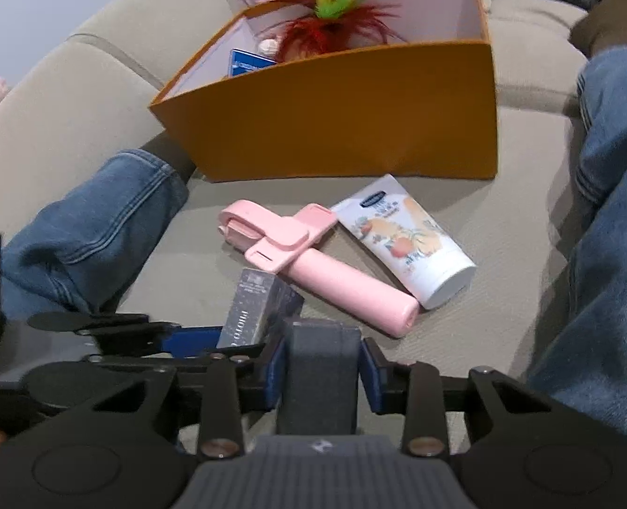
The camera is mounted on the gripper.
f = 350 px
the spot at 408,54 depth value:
7.0 inches
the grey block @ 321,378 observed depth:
4.7 inches
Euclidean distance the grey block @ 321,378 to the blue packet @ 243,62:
13.0 inches
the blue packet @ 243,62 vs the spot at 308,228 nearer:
The spot at 308,228
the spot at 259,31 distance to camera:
15.7 inches
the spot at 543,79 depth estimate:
11.5 inches
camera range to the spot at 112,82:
16.5 inches
